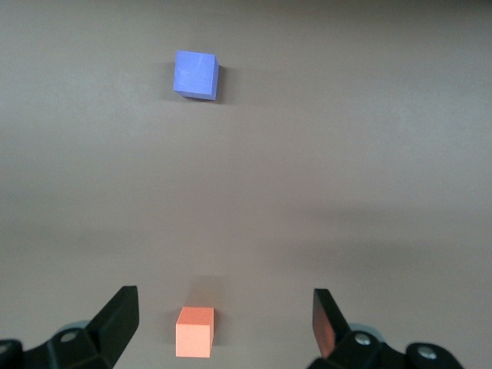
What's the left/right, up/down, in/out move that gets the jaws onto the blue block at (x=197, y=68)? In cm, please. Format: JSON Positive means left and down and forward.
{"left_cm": 6.5, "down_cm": -20.5, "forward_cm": 32.0}
